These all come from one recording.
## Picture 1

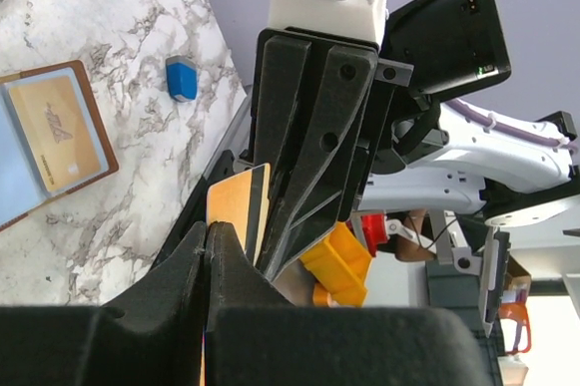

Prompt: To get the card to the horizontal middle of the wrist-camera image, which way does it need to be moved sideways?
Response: Right.

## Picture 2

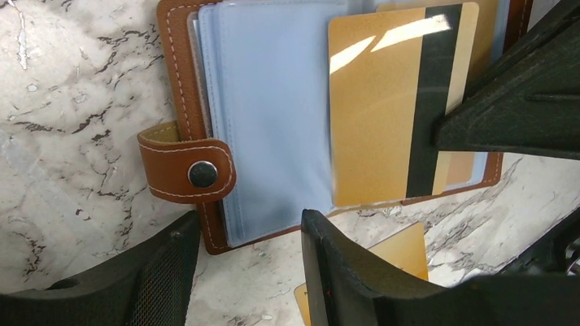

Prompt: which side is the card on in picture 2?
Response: Right.

